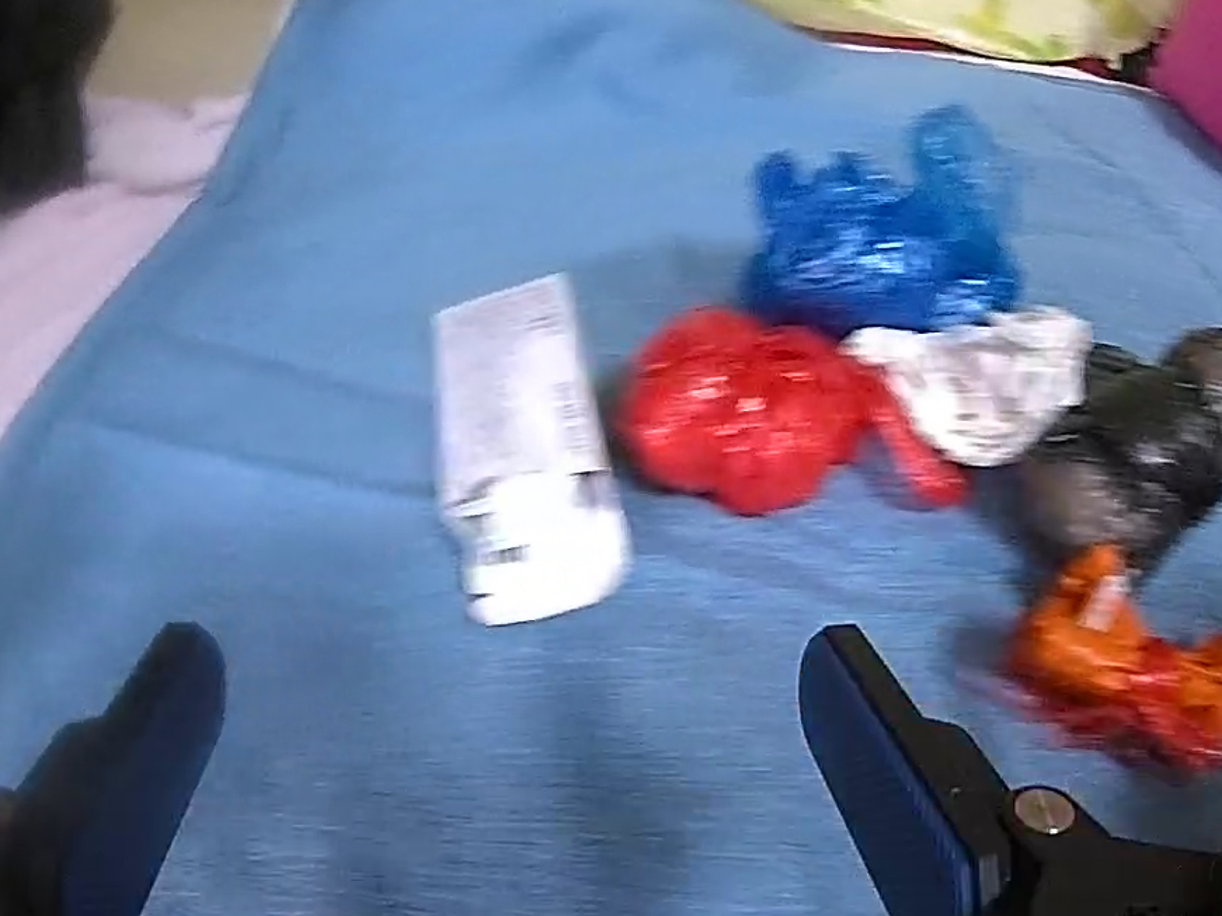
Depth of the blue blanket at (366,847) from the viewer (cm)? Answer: 18.2 cm
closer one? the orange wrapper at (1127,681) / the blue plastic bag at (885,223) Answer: the orange wrapper
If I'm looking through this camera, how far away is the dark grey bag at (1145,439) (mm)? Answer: 205 mm
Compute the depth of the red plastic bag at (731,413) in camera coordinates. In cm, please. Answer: 23.4 cm
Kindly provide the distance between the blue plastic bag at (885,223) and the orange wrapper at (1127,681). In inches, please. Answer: 6.4 in
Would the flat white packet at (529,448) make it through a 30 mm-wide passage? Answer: no
